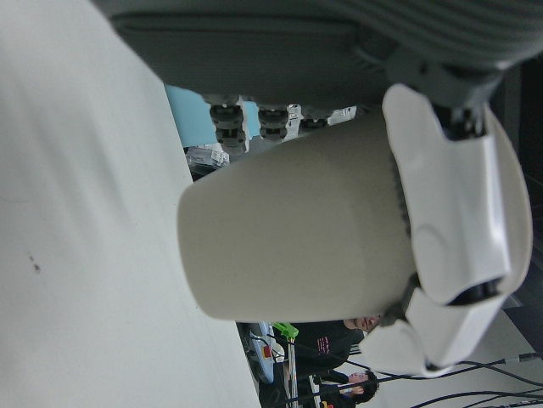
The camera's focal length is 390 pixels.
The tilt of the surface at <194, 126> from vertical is 1°.
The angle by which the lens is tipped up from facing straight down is 84°.
